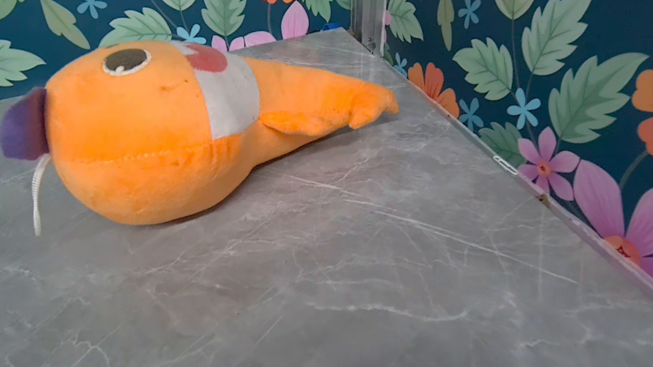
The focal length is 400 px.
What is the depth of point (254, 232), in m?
0.253
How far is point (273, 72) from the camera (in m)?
0.270
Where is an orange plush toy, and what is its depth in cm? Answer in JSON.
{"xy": [157, 121], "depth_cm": 19.2}
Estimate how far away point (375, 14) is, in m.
0.497
